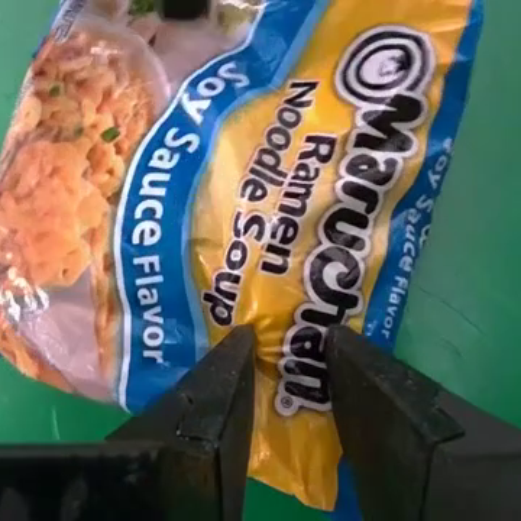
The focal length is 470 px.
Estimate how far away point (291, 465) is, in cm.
10.9
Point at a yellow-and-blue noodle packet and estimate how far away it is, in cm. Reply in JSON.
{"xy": [232, 138], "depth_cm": 11.8}
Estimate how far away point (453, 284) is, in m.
0.123
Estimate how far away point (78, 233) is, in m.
0.120
